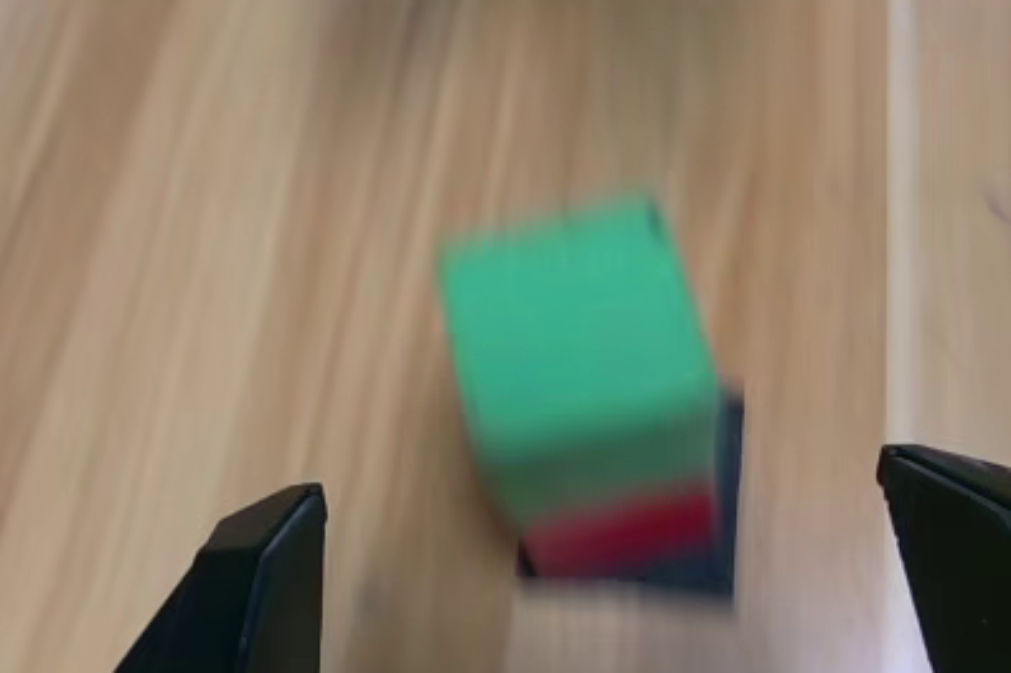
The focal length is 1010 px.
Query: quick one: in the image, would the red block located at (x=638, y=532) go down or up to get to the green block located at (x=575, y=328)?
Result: Up.
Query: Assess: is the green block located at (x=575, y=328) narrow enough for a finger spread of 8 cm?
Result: Yes.
